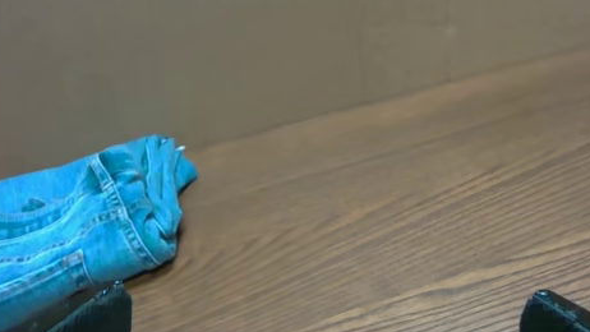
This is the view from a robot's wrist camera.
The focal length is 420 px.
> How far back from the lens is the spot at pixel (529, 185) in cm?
38.6
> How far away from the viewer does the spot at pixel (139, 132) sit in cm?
60.0
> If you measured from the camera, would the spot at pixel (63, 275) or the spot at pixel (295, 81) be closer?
spot at pixel (63, 275)
